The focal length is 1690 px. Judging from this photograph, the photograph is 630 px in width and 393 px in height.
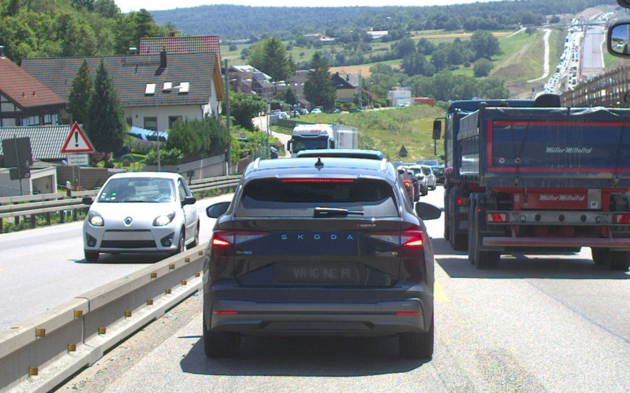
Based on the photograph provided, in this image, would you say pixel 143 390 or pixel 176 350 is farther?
pixel 176 350

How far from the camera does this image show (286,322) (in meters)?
12.2

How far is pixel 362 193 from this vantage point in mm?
12482

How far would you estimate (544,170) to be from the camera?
2412 centimetres

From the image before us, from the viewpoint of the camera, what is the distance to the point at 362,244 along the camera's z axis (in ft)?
40.3

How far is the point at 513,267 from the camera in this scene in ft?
85.4

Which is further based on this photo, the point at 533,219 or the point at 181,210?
the point at 181,210

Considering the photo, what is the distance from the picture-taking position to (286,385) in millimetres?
11878

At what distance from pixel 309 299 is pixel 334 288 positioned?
197mm

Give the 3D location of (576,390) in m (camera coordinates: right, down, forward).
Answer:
(1.81, 1.34, 11.65)

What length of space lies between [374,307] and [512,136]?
12205mm

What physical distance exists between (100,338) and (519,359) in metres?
3.34

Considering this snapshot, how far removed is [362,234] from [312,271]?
47 cm

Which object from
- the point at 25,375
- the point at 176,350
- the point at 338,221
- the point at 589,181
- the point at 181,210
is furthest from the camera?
the point at 181,210

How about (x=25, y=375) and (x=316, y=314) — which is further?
(x=316, y=314)

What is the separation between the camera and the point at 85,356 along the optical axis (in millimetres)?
12514

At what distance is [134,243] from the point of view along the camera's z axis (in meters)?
28.4

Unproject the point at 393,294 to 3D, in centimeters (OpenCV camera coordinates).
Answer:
(57, 72, 1235)

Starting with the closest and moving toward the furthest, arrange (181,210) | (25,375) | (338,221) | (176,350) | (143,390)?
(25,375) < (143,390) < (338,221) < (176,350) < (181,210)

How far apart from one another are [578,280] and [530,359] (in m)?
10.2

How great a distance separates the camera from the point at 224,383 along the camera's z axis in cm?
1205

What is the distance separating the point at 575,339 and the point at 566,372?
99.5 inches

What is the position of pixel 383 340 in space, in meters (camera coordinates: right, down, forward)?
(0.51, 1.07, 12.59)
